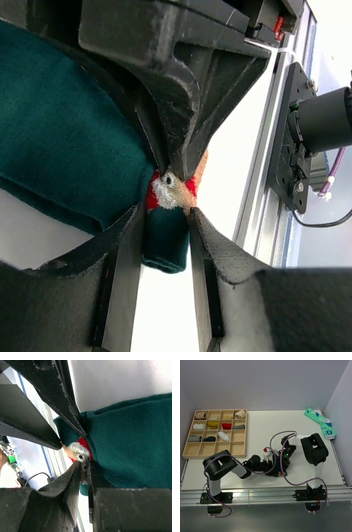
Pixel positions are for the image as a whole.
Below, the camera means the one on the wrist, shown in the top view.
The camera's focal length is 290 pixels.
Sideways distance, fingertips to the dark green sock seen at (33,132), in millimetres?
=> 60 mm to the left
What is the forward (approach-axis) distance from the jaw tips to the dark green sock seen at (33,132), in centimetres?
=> ~1.6 cm
